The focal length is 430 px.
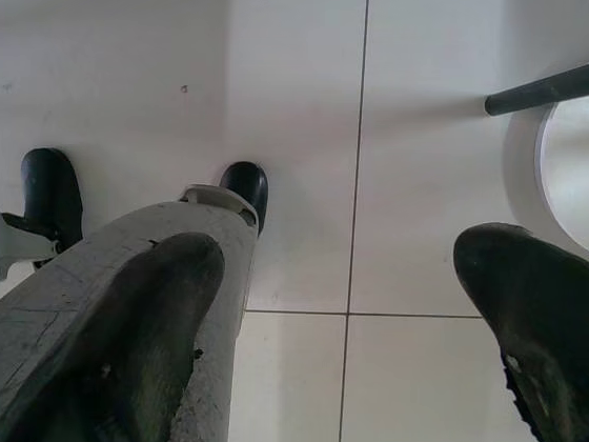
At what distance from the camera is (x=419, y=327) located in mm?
645

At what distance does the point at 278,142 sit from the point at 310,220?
119mm

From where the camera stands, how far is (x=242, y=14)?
0.56 meters

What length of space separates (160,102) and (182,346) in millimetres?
557

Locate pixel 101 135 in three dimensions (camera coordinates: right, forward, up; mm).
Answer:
(-267, 589, 119)

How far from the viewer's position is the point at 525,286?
76mm

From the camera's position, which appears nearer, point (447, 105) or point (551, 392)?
point (551, 392)

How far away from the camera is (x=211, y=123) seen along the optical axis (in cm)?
58.3

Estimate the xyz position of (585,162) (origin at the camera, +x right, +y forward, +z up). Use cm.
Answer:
(39.3, 55.6, 7.9)

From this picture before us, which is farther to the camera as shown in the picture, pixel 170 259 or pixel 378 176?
pixel 378 176

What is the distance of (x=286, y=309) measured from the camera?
2.075 ft

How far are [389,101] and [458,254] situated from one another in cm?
51.3

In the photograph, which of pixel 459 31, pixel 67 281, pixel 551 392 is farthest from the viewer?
pixel 459 31

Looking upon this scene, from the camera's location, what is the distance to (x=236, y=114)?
580mm

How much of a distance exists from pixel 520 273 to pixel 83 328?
2.97 inches

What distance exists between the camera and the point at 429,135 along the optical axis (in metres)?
0.58

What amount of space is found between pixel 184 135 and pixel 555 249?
56.0 centimetres

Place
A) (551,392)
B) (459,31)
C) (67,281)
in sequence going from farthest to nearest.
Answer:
(459,31), (67,281), (551,392)

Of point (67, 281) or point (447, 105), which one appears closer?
point (67, 281)

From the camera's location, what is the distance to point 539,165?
56.1cm

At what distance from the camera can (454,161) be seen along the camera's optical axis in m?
0.59

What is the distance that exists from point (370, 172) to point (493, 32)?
0.25 m

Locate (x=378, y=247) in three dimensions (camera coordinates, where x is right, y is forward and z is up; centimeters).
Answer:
(12.1, 61.4, -3.8)
